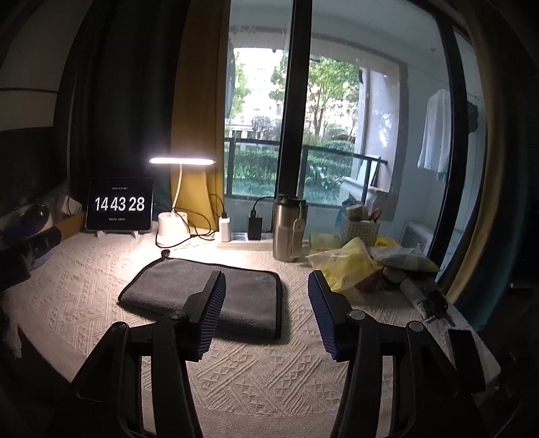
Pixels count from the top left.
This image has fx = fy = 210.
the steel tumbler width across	8 cm.
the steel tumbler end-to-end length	17 cm.
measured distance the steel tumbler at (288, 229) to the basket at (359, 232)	21 cm.
